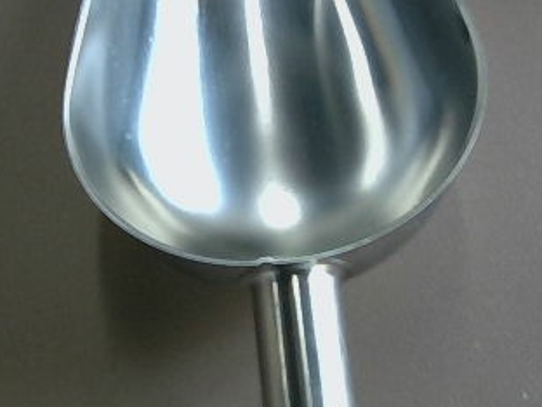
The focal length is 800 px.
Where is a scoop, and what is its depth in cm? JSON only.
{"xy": [271, 106], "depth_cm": 20.4}
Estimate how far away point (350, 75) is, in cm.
20.4
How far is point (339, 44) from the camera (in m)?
0.209
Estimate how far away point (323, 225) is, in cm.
19.1
